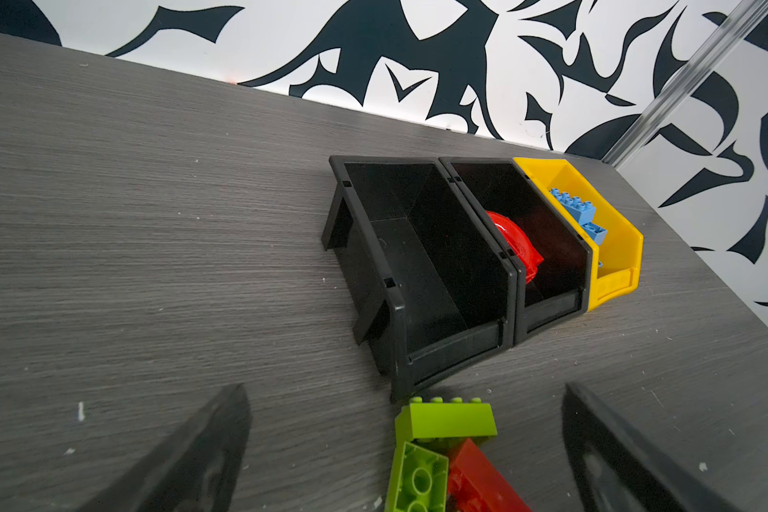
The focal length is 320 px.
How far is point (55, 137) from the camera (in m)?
0.29
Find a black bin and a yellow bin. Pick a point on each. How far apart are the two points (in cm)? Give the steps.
Black bin: pixel (429, 272), depth ≈ 33.7 cm
Yellow bin: pixel (615, 278), depth ≈ 38.4 cm
Gap across the image ≈ 22.5 cm
Depth gap = 38.4 − 33.7 = 4.7 cm
Total distance = √(gap across the image² + depth gap²) = √(22.5² + 4.7²) = 23.0 cm
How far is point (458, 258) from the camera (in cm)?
31.3
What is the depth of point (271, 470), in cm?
19.3
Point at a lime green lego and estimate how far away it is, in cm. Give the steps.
Location: (416, 494)
Edges: (390, 481), (446, 486)
Apparent span = √((446 − 390)² + (486 − 481)²) = 56 px
True span ≈ 3.5 cm
Distance from the camera = focal length × true span / apparent span = 320 × 3.5 / 56 = 20.0 cm
